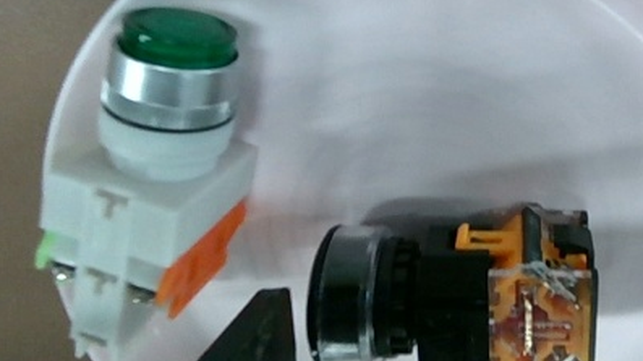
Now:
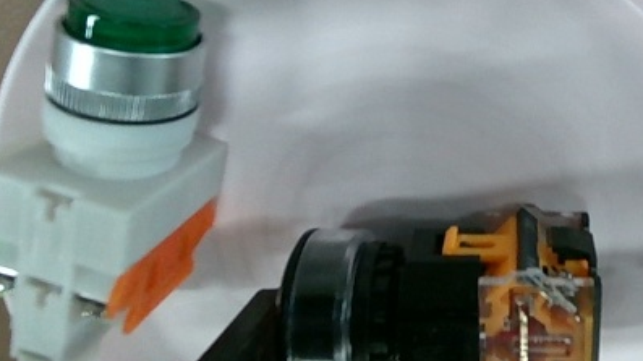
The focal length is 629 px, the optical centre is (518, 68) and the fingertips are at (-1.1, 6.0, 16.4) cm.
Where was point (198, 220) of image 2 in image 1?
[232, 217]
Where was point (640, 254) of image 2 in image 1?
[633, 247]
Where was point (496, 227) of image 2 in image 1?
[503, 224]
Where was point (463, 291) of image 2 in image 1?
[473, 282]
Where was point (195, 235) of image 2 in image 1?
[228, 231]
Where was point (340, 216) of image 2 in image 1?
[362, 212]
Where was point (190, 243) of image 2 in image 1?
[224, 238]
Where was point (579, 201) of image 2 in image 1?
[578, 200]
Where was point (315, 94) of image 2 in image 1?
[338, 103]
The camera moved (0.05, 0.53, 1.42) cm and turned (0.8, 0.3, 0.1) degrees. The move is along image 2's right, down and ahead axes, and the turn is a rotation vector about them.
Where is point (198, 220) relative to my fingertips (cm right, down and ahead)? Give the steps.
Same point in image 1: (232, 217)
Lens distortion: small
With the camera's turn undone = (232, 217) rotated by (-0.8, -0.3, -0.1) degrees = (227, 227)
Disparity in x = 227 - 198 = 29 px
Pixels from centre = 227 - 518 = -291 px
Depth = (focal length * move right - pixels from centre * move ahead) / disparity = (629 * 0.05 - (-291) * 1.42) / 29 = (31.45 - (-413.22)) / 29 = 444.67 / 29 = 15.3 cm
Right of the camera = (x - centre x) * depth / focal length = (198 - 518) * 15.3 / 629 = -7.8 cm
Down from the camera = (y - centre y) * depth / focal length = (220 - 68) * 15.3 / 629 = 3.7 cm
Offset = (right, down, depth) - fingertips = (-7.8, 3.7, 15.3) - (-1.1, 6.0, 16.4) = (-6.7, -2.3, -1.1) cm
Between the fingers? no
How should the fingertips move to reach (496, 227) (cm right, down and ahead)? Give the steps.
Same point in image 1: (503, 224)
Lens distortion: small
With the camera's turn undone = (503, 224) rotated by (-0.8, -0.3, -0.1) degrees = (500, 233)
Disparity in y = 233 - 227 = 6 px, too small to triangulate
Estimated depth ~ 15.5 cm
Right of the camera = (x - centre x) * depth / focal length = (496 - 518) * 15.5 / 629 = -0.5 cm
Down from the camera = (y - centre y) * depth / focal length = (227 - 68) * 15.5 / 629 = 3.9 cm
Offset = (right, down, depth) - fingertips = (-0.5, 3.9, 15.5) - (-1.1, 6.0, 16.4) = (0.6, -2.1, -0.9) cm
Between the fingers? no
